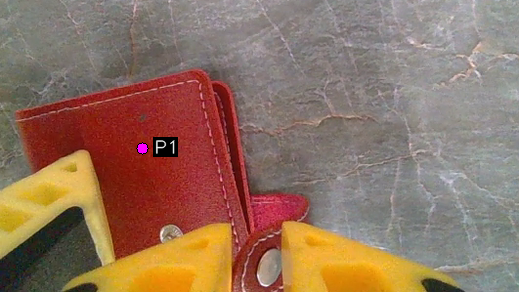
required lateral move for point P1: Left.
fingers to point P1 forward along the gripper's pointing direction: 3.5cm.
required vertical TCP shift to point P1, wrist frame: 0.3cm up.
